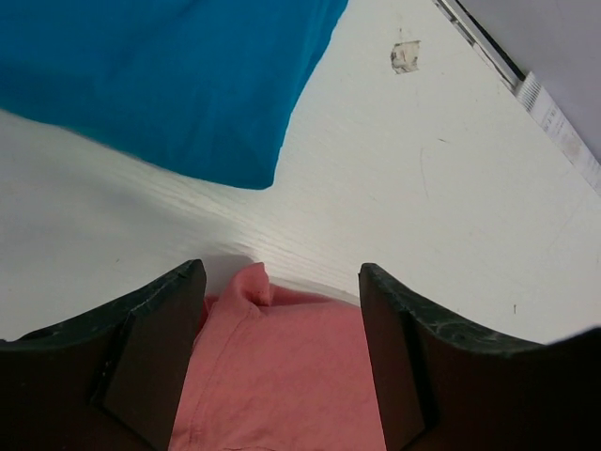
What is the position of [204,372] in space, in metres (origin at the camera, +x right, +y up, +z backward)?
(-0.050, -0.081, -0.207)

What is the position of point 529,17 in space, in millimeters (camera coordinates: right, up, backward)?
(196, 175, -302)

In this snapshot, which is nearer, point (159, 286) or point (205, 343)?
point (159, 286)

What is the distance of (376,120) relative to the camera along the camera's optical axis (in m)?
0.253

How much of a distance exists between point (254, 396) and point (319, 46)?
8.32 inches

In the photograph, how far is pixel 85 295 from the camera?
0.176 metres

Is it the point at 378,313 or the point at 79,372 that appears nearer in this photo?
the point at 79,372

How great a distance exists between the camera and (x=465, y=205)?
0.310 meters

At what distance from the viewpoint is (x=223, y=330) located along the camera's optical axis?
0.206 metres

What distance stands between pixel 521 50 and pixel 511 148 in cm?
9.3

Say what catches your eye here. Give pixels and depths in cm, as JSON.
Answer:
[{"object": "blue shirt", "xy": [160, 75], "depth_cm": 15.0}]

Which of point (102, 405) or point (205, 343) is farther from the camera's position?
point (205, 343)

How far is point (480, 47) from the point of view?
0.332 meters

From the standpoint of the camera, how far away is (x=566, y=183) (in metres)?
0.390

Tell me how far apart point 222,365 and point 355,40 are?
0.715 feet

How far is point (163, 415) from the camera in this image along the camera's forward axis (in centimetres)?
10.7

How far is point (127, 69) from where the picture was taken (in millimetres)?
143

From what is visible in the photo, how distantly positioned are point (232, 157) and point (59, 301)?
0.346 ft
